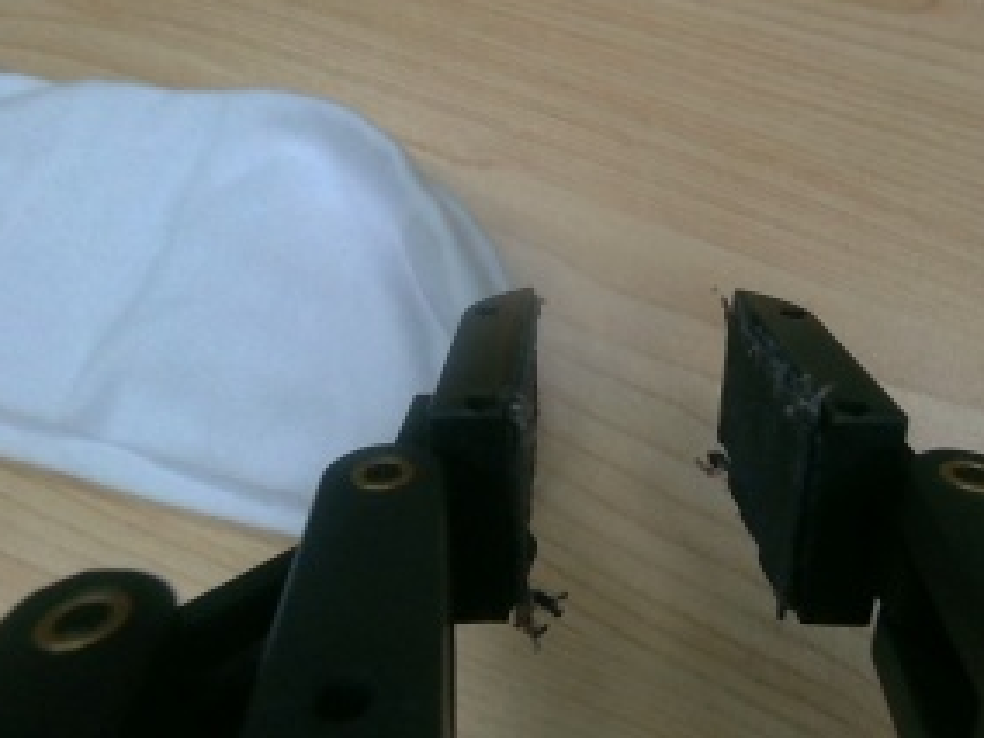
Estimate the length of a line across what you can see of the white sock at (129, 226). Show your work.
Physical span ≈ 9.1 cm
Opposite edges: (53, 470), (172, 90)
Span in the image = √((172 - 53)² + (470 - 90)²) = 398 px
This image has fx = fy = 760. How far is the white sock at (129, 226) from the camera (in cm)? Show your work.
Depth = focal length × physical span / span in the image = 760 × 9.1 / 398 = 17.4 cm
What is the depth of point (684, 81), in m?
0.191
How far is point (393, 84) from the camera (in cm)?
19.3
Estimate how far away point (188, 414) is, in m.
0.156
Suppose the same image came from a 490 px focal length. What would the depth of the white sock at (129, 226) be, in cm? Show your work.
Depth = focal length × physical span / span in the image = 490 × 9.1 / 398 = 11.2 cm
